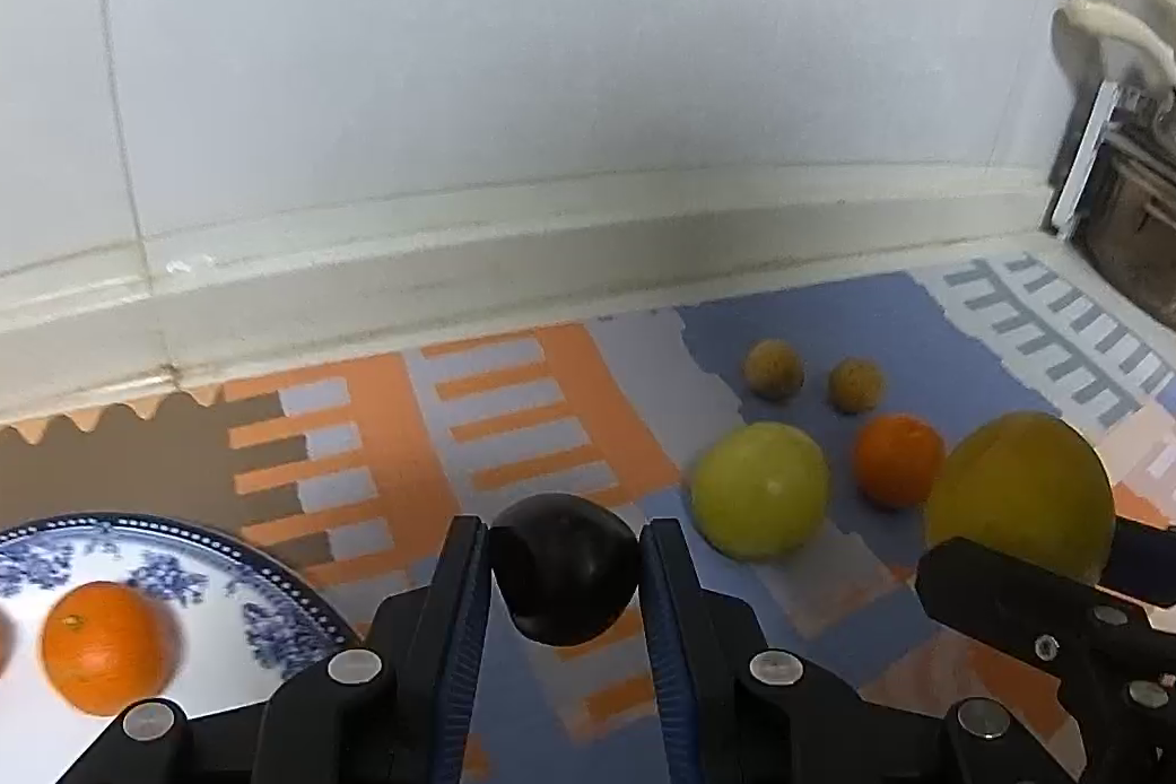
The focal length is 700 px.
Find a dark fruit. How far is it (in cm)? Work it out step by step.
Position in the image: (562, 555)
Edges: (536, 495), (599, 634)
Span in the image = √((599 - 536)² + (634 - 495)²) = 153 px
Physical span ≈ 2.6 cm
Depth = focal length × physical span / span in the image = 700 × 2.6 / 153 = 11.9 cm
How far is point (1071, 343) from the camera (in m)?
0.383
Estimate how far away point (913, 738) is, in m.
0.062
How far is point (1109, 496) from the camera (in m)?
0.121
